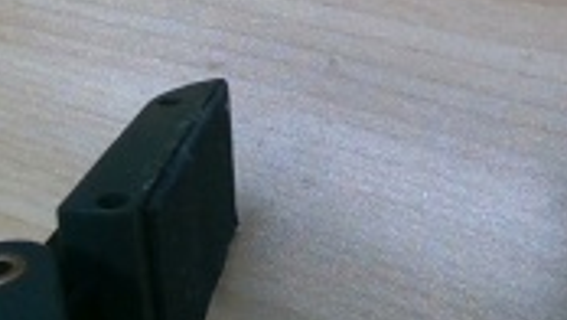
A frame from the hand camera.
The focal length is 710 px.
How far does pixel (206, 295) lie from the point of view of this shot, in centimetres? 8.4 centimetres
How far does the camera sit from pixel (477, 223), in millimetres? 111 millimetres
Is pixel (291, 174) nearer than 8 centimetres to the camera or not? no
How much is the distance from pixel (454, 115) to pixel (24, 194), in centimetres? 7.1 centimetres
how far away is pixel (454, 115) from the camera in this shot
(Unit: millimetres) 119 millimetres
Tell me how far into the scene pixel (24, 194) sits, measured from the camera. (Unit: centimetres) 12.0 centimetres
